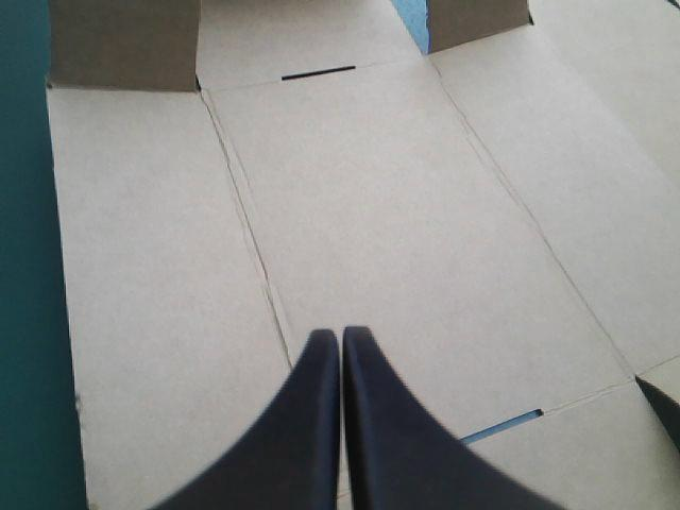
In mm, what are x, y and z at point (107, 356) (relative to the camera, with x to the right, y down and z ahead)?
(-114, 64, 266)

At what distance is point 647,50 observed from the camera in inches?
17.22

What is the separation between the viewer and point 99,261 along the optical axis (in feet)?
0.965

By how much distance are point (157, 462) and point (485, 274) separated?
0.655 feet

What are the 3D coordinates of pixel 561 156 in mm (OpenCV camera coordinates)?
(157, -50, 368)

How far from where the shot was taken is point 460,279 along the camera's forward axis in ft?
1.010

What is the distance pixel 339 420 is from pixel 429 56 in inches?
14.54

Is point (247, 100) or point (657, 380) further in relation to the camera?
point (247, 100)

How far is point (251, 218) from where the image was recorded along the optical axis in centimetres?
32.0

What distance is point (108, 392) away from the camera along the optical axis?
257 mm

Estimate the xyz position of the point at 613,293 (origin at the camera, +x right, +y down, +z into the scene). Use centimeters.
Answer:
(16.2, 3.8, 31.0)

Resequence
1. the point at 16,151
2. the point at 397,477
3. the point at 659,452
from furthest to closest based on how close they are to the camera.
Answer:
1. the point at 16,151
2. the point at 659,452
3. the point at 397,477

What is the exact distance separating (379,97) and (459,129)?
0.205 ft

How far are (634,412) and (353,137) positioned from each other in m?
0.230

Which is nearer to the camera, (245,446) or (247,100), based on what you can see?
(245,446)

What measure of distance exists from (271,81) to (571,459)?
0.996 ft

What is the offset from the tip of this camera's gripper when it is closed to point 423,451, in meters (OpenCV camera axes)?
(0.010, -0.002, -0.050)

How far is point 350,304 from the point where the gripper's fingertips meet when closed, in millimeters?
174

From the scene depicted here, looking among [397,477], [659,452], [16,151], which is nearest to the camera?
[397,477]

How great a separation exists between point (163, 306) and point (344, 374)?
21.0cm

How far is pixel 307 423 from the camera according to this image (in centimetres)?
7.9

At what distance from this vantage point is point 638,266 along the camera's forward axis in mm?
322

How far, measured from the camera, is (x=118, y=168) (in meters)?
0.332

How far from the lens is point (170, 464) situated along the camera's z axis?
24.3cm

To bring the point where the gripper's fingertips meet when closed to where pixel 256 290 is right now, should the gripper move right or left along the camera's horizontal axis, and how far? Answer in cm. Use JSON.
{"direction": "left", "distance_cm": 4.6}

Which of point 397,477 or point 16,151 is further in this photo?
point 16,151

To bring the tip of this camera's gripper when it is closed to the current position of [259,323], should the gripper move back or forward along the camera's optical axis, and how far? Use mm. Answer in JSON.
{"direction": "forward", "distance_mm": 163}
